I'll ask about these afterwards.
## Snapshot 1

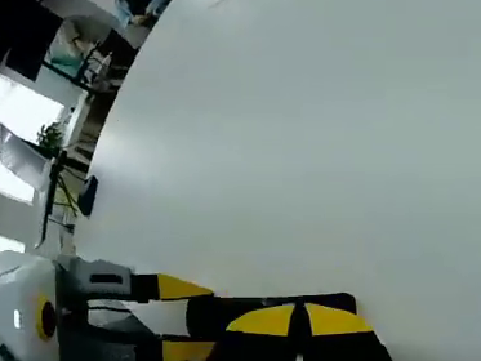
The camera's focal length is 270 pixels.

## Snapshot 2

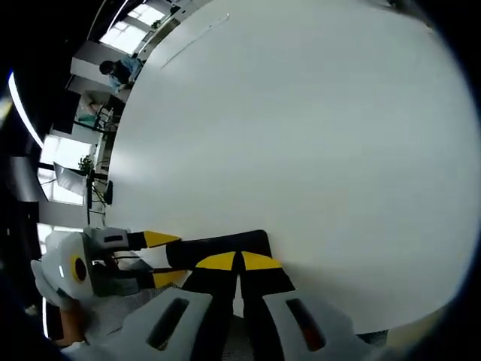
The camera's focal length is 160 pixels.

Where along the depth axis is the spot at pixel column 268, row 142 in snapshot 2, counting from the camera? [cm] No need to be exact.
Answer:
about 15 centimeters
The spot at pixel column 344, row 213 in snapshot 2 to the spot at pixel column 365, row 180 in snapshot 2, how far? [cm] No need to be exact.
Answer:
about 3 centimeters
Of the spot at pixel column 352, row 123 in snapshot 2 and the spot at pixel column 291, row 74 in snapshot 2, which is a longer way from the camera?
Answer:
the spot at pixel column 291, row 74 in snapshot 2
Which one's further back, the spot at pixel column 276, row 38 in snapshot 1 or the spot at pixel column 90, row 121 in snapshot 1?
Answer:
the spot at pixel column 90, row 121 in snapshot 1
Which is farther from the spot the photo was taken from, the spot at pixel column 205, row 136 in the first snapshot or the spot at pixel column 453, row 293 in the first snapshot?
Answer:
the spot at pixel column 205, row 136 in the first snapshot
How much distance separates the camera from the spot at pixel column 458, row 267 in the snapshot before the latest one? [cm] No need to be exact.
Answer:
about 10 centimeters
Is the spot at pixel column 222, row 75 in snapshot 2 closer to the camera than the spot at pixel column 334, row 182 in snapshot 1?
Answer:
no
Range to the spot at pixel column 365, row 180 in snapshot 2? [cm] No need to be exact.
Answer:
about 9 centimeters
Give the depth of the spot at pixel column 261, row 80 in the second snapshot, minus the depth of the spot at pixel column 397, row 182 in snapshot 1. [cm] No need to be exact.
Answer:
2 centimeters
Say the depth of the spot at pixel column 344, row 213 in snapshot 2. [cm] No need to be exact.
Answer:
about 10 centimeters
